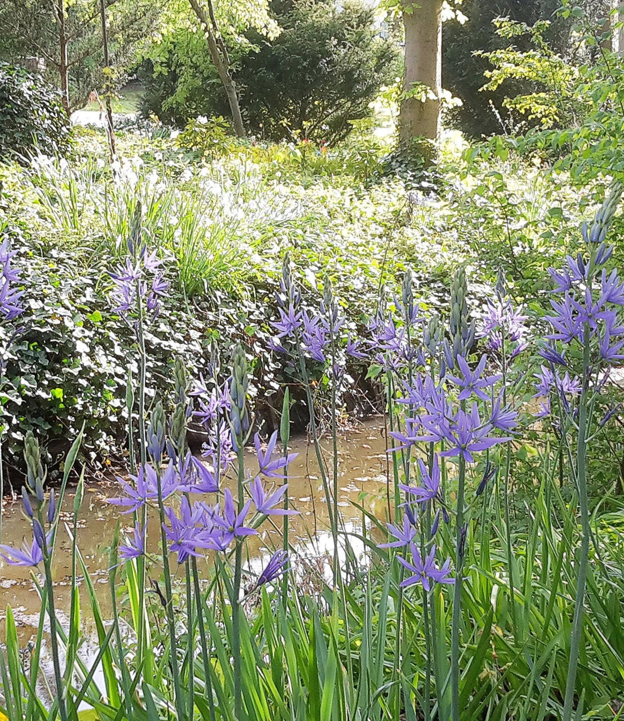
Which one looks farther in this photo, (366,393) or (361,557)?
(366,393)

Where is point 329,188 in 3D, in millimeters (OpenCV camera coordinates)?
(247, -2469, 12067)

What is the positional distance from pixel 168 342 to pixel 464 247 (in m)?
3.71

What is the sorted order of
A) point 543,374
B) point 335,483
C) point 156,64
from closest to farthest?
point 335,483 → point 543,374 → point 156,64

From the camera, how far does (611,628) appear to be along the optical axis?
6.66 feet

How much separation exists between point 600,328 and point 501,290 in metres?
1.67

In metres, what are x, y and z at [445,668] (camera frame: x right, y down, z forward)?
(0.25, 0.58, 1.55)

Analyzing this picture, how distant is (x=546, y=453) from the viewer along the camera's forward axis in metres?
2.84

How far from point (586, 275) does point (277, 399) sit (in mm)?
5578

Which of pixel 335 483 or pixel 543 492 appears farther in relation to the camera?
pixel 543 492

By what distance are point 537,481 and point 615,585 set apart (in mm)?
1932

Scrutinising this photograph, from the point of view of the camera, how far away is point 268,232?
7.89 meters

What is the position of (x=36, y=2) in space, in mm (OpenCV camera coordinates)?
(-6309, -8187, 19110)

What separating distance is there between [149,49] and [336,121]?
508cm

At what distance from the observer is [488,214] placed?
4.36 metres

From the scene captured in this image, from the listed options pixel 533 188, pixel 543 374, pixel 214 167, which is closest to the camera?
pixel 543 374

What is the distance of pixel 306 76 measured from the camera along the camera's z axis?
21.1 m

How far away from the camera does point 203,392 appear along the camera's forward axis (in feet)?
6.62

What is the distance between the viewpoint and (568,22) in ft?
70.0

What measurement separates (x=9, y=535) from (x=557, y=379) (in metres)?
3.46

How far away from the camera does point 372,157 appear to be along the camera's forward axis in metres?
14.5

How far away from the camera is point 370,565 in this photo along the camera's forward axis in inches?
110
